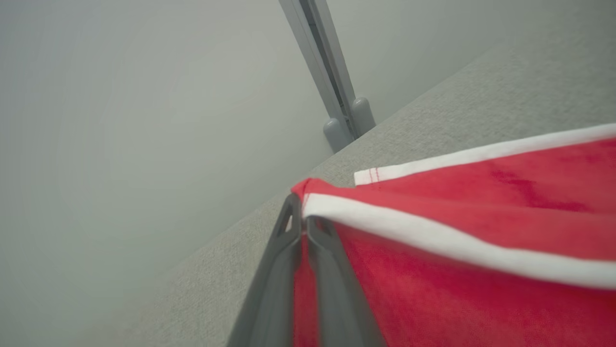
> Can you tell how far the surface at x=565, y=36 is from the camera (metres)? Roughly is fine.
Estimated at 0.21 m.
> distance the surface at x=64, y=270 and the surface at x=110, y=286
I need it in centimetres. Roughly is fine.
Just about 9 cm.
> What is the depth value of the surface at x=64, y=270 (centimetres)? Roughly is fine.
Looks like 42 cm.
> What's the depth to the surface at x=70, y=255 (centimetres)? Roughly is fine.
Maybe 41 cm.
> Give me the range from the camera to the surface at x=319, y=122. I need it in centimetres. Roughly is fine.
It's 50 cm away.
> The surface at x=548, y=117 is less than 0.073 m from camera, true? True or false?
False
